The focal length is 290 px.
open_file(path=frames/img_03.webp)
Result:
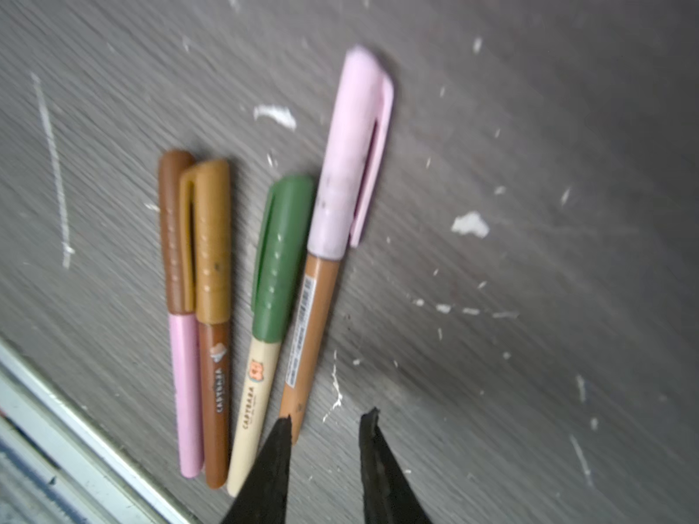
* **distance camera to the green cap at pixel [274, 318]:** 0.107 m
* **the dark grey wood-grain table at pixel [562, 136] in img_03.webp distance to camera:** 0.092 m
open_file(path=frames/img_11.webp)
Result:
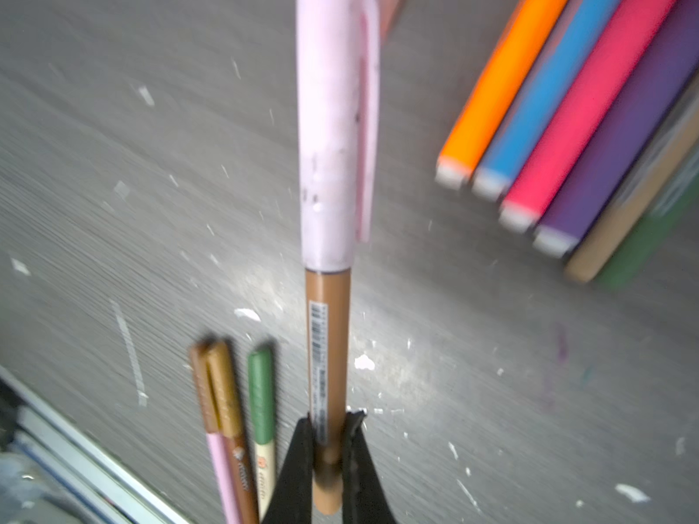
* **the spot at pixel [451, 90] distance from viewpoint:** 0.134 m
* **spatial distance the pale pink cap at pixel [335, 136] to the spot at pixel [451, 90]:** 0.098 m
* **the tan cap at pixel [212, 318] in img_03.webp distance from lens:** 0.112 m
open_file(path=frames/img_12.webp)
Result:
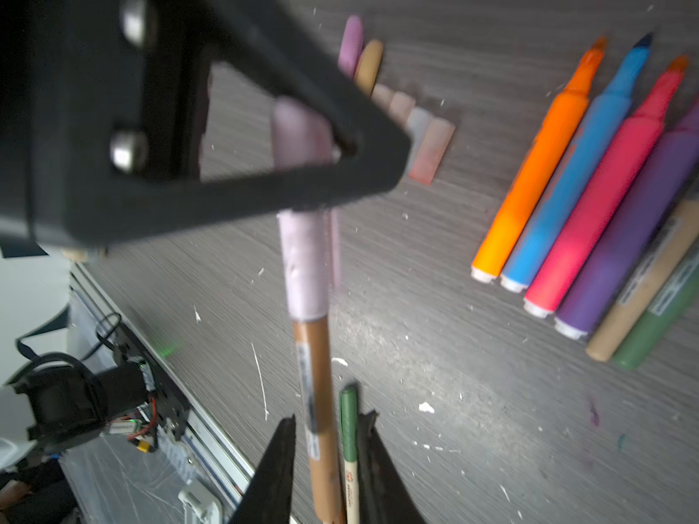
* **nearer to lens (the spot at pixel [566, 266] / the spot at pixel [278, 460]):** the spot at pixel [278, 460]
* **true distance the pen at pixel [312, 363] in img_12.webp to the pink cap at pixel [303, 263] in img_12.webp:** 0.030 m
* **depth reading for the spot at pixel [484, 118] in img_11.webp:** 0.121 m
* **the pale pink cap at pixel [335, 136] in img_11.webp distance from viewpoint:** 0.061 m
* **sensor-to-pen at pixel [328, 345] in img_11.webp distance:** 0.075 m
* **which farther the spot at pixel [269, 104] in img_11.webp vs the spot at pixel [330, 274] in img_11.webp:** the spot at pixel [269, 104] in img_11.webp
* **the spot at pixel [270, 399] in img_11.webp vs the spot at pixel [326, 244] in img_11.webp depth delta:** 0.107 m
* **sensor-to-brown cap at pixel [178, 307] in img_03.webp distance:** 0.111 m
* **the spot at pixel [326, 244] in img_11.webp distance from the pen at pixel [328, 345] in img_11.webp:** 0.025 m
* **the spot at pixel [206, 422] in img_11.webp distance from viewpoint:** 0.185 m
